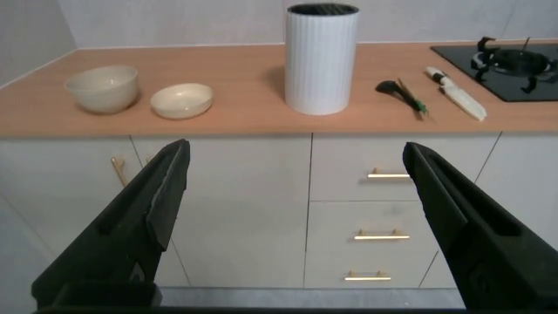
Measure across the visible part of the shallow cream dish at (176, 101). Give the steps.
Physical size ≈ 13.7 cm
Edges: (150, 101), (212, 101)
Size in the image = 212 - 150 = 62 px
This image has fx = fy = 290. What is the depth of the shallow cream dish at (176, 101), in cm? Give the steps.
Depth = focal length * physical size / size in the image = 290 * 13.7 / 62 = 64.1 cm
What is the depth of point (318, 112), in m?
0.572
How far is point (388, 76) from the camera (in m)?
0.742
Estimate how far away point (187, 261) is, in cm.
89.0
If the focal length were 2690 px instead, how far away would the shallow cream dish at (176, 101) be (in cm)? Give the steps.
Depth = focal length * physical size / size in the image = 2690 * 13.7 / 62 = 594.4 cm
